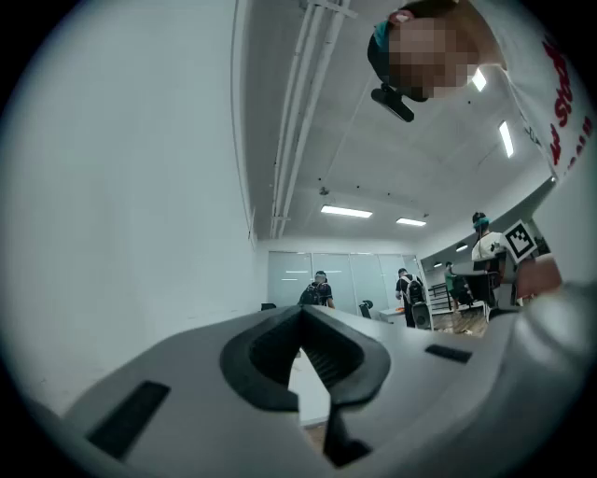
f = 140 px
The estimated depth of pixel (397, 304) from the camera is 3.15 m.
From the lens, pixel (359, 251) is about 3.61 m away.
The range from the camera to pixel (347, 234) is 3.75 m.
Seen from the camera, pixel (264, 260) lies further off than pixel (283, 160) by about 1.46 m.
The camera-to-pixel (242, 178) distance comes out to 1.19 m.
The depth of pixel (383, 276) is 3.43 m.
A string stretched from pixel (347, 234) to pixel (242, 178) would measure 3.20 m.
